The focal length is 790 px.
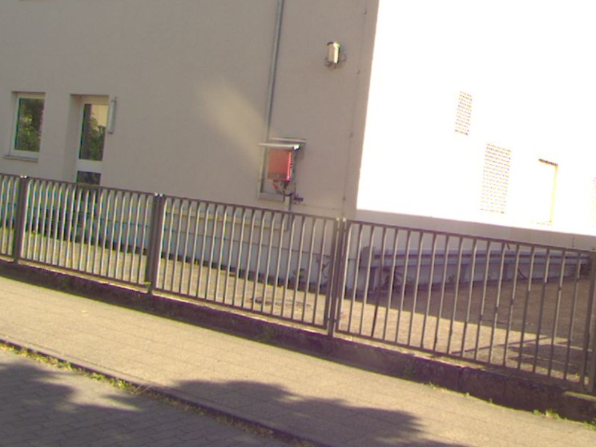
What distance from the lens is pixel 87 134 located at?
19103mm

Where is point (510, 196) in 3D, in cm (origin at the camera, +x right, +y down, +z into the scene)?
(491, -60, 1772)

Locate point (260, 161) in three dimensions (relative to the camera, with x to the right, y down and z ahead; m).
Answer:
(-0.63, -1.09, 14.68)

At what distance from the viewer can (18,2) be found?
1984 cm

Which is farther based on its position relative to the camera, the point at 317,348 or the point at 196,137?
the point at 196,137

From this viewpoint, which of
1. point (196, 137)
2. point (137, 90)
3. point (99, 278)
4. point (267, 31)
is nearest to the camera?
point (99, 278)

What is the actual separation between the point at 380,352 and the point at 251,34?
30.8 ft

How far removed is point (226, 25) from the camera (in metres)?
15.4

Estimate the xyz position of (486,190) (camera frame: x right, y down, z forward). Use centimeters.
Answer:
(410, -70, 1676)

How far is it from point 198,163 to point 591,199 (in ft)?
39.6

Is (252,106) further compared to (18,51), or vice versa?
(18,51)

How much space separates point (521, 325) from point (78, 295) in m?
6.14

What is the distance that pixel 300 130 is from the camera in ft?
46.3

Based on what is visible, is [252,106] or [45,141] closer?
[252,106]

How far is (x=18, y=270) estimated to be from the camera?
10393 mm

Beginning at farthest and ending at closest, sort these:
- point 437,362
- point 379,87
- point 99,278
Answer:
point 379,87
point 99,278
point 437,362

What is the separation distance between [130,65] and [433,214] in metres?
7.06

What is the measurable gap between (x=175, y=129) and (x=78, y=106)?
349 centimetres

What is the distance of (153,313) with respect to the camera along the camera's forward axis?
8664mm

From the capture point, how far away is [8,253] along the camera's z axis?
35.2 feet

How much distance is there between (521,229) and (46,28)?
11808 mm

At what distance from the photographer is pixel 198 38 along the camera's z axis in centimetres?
1591

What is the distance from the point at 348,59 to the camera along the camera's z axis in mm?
13494
